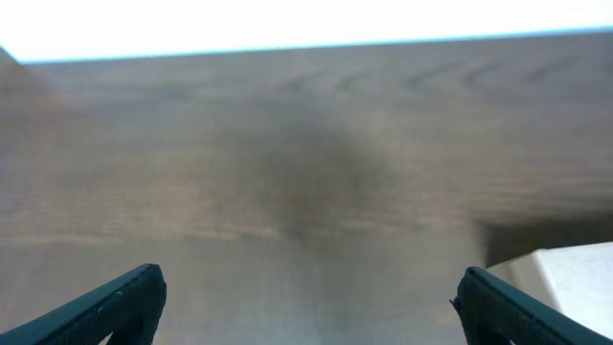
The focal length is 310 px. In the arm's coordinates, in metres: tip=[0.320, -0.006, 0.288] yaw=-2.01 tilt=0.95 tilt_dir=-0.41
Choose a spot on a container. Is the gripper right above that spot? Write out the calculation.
Container: pixel (565, 271)
Spot straight below the gripper: (317, 324)
Error right in the image ~ 0.221 m
Error up in the image ~ 0.038 m
Image right, in the arm's axes = (cos(yaw), sin(yaw)) = (cos(-2.01), sin(-2.01)) = (-0.425, -0.905)
Image up, in the arm's axes = (-sin(yaw), cos(yaw)) = (0.905, -0.425)
Move = error right * image right + error up * image up = 0.221 * (-0.425, -0.905) + 0.038 * (0.905, -0.425) = (-0.060, -0.216) m
Target = tip + move = (0.320, -0.006) + (-0.060, -0.216) = (0.260, -0.222) m
Length of the move = sqrt((-0.060)**2 + (-0.216)**2) = 0.224 m
Lined up (within 0.02 m)? 0.224 >= 0.02, so no
